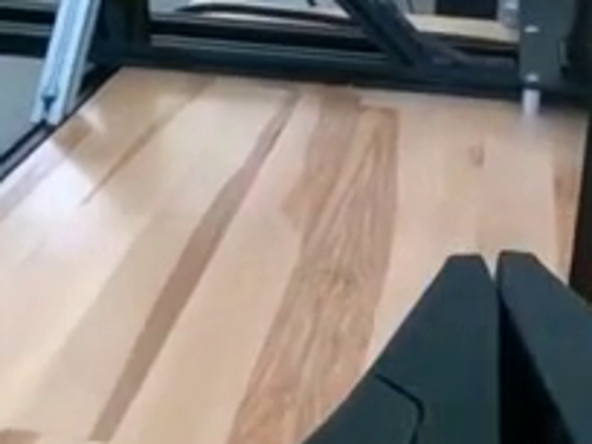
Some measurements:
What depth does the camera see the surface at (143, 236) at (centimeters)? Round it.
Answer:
around 52 cm
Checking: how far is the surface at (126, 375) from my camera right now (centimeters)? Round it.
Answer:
around 42 cm
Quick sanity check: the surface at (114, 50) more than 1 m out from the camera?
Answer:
nope
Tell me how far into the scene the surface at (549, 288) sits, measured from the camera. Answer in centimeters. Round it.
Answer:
around 9 cm
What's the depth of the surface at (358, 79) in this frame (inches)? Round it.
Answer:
around 28 in
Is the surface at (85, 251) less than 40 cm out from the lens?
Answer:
nope
